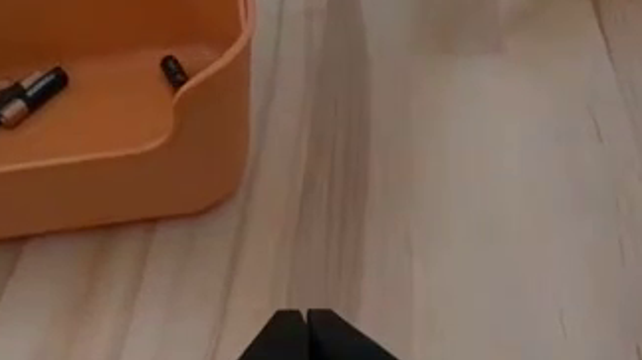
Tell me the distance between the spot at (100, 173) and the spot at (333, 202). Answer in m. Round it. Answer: 0.10 m
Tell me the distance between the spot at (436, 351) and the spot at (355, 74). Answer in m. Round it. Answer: 0.16 m
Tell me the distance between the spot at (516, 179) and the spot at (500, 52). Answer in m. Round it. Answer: 0.09 m
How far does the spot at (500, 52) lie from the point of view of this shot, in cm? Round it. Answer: 34 cm
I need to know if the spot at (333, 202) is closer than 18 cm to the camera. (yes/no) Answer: no
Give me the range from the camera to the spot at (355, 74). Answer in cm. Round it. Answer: 33 cm
